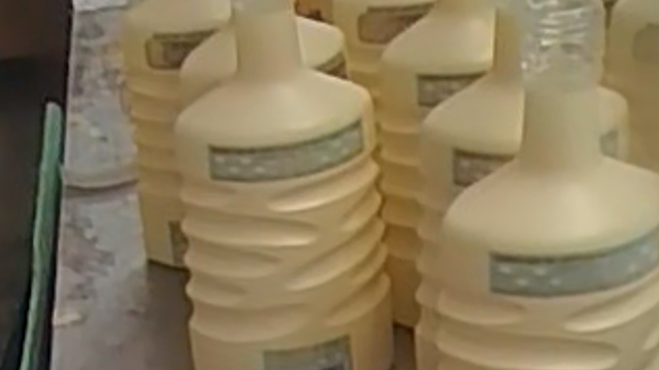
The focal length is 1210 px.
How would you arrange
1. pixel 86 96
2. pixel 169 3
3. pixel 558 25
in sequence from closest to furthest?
1. pixel 558 25
2. pixel 169 3
3. pixel 86 96

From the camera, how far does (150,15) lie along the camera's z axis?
2.283ft

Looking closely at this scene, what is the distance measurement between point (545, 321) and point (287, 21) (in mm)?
187

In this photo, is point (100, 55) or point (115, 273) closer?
point (115, 273)

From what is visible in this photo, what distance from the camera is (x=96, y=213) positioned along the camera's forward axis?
838 mm

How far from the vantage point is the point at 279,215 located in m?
0.59

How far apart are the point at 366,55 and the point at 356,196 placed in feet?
0.48

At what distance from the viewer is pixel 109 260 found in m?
0.79

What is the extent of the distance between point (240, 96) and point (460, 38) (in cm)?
13.1

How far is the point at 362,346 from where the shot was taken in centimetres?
65.0

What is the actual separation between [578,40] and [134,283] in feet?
1.31

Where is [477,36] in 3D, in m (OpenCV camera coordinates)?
(0.077, -0.077, 0.633)

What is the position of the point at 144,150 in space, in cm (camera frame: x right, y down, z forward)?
(-11.4, -2.1, 74.2)

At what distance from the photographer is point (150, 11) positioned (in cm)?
69.6

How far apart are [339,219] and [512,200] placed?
0.14 meters

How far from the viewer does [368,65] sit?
73.0 cm

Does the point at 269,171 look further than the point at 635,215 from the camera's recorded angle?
Yes

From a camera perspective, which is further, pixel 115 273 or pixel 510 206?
pixel 115 273

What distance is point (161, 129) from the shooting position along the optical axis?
72.8cm

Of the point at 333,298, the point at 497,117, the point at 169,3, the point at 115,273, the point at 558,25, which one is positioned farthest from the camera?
the point at 115,273

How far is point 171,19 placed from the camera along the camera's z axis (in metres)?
0.70

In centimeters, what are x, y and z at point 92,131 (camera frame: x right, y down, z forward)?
(-18.9, -4.2, 96.1)

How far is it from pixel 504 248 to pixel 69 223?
42.4 centimetres
